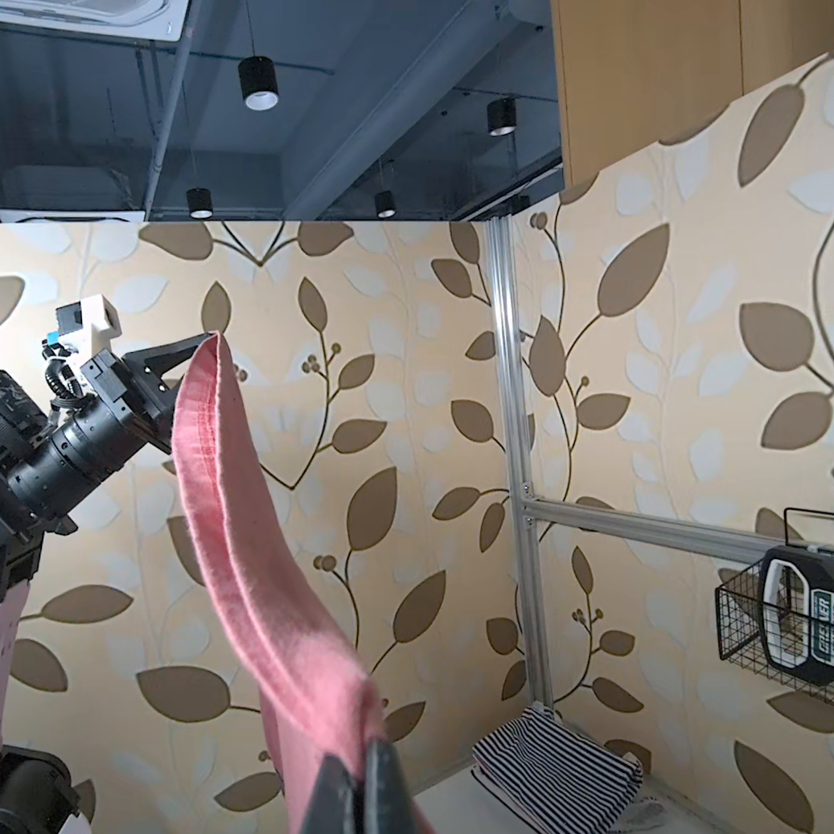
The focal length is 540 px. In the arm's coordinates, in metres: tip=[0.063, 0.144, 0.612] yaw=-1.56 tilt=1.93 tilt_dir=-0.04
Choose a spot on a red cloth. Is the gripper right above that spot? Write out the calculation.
Red cloth: at (320, 703)
Spot straight below the gripper: (350, 776)
Gap right in the picture ≈ -0.004 m
Gap up in the picture ≈ 0.003 m
Picture right, in the arm's axes = (cos(yaw), sin(yaw)) = (cos(-1.56), sin(-1.56)) = (0.011, -1.000)
Picture up, in the arm's axes = (-sin(yaw), cos(yaw)) = (1.000, 0.011)
Move = gap right * picture right + gap up * picture up = -0.004 * (0.011, -1.000) + 0.003 * (1.000, 0.011) = (0.003, 0.004) m
Target = tip + move = (0.063, 0.144) + (0.003, 0.004) = (0.066, 0.148) m
Length of the move = sqrt(0.003^2 + 0.004^2) = 0.005 m
Lined up (within 0.02 m)? 0.005 < 0.02, so yes
